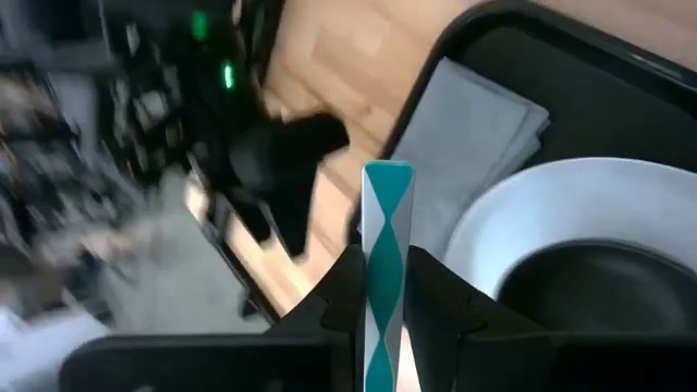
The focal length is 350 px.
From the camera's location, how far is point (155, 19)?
186mm

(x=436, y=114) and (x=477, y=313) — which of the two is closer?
(x=477, y=313)

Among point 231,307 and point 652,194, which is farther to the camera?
point 231,307

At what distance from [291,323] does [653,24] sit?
330 millimetres

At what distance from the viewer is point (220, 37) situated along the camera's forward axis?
8.43 inches

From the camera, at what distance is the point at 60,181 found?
3334 millimetres

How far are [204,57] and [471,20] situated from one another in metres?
0.234

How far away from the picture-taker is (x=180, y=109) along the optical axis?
22.4 cm

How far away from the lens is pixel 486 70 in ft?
1.083

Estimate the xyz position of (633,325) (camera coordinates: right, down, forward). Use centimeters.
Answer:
(22.8, 10.2, 28.2)

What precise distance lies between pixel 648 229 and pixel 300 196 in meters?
0.267

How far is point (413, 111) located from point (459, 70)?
63mm

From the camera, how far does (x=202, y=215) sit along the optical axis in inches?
30.55

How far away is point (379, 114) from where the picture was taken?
428 millimetres

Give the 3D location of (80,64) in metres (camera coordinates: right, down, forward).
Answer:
(-0.153, -0.076, 0.197)

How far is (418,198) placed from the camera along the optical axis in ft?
1.287

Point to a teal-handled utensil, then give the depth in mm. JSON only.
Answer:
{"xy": [388, 271], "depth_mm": 98}

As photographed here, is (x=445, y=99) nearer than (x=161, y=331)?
Yes
